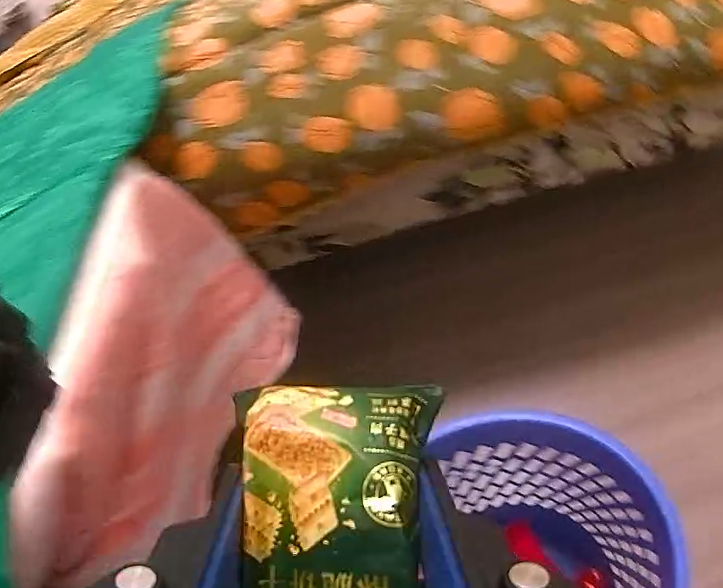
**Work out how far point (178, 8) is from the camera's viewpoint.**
Roughly 24.1 inches.

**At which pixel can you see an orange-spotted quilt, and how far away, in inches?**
(497, 14), 17.1 inches

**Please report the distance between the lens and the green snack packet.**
Roughly 3.9 inches.

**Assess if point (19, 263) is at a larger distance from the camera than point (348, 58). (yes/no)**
No.

